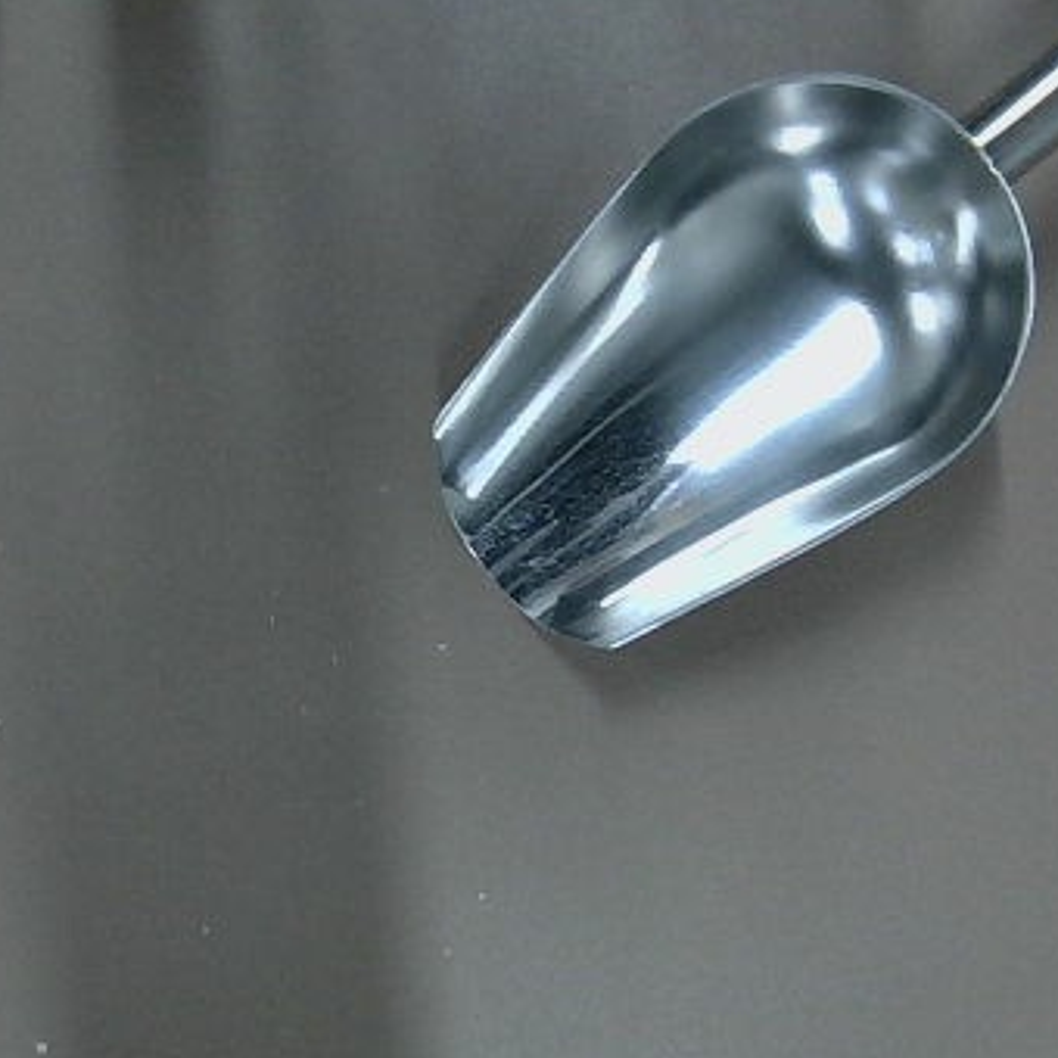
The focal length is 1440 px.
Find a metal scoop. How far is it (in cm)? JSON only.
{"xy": [785, 322], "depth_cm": 34.1}
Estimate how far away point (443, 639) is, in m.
0.36
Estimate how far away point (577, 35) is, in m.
0.37
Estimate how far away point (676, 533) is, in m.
0.34
